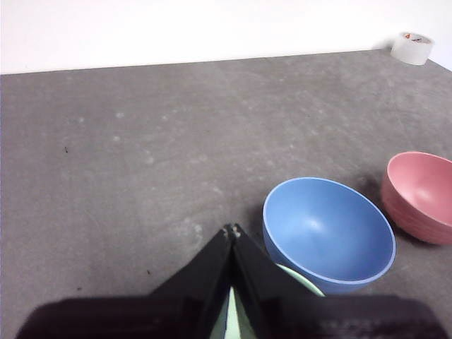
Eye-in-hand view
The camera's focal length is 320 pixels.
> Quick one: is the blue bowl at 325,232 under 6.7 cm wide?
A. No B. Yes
A
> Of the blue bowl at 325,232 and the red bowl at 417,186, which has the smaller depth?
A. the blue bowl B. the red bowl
A
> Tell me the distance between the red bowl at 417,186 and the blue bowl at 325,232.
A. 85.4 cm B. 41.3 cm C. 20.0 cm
C
